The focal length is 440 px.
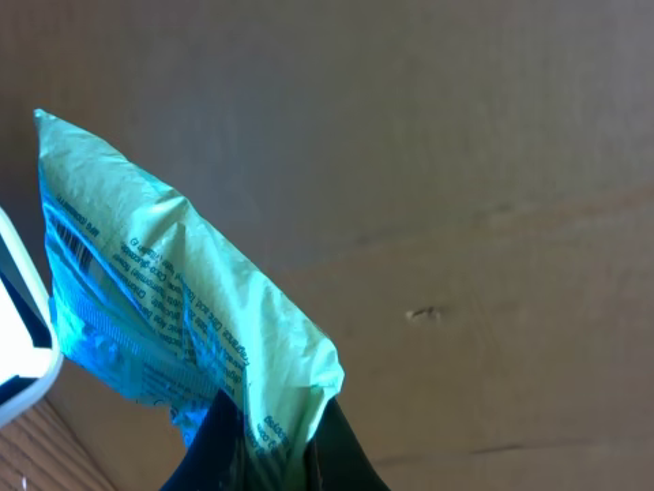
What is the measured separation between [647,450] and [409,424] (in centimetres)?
12.0

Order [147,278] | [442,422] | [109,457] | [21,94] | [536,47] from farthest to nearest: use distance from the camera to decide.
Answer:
[109,457], [442,422], [21,94], [536,47], [147,278]

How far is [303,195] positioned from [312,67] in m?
0.053

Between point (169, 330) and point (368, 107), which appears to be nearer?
point (169, 330)

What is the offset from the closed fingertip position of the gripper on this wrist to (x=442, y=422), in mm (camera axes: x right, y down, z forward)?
(71, 63, 155)

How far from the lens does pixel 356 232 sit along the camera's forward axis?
20.2cm

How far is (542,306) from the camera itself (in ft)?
0.688

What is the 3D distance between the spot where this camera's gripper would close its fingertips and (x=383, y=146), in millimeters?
120

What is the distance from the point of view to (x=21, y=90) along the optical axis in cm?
18.5

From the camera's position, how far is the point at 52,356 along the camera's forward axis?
15.7cm

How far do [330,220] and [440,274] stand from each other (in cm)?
5.7

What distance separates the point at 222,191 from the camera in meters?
0.199

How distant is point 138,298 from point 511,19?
0.154 metres

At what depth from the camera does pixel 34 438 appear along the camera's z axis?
22.8 centimetres

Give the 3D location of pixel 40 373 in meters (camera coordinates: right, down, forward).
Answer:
(-0.105, 0.047, 0.153)

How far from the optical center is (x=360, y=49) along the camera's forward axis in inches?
6.60

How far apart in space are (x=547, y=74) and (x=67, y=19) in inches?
7.40

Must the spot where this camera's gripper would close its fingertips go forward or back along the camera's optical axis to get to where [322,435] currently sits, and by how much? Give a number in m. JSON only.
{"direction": "back", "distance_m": 0.025}

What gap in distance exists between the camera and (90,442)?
0.264 metres

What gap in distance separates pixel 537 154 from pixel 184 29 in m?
0.147

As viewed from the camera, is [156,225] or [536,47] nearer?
[156,225]

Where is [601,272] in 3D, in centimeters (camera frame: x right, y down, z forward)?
(11.8, 1.1, 20.0)

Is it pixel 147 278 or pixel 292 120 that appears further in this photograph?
pixel 292 120

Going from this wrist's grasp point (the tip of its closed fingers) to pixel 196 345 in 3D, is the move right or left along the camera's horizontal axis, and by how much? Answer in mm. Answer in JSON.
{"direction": "left", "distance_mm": 18}

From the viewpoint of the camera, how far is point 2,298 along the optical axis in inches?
5.71

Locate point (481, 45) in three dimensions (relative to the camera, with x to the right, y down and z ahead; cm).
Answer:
(5.6, -7.2, 16.4)

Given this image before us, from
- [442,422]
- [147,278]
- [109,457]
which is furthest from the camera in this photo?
[109,457]
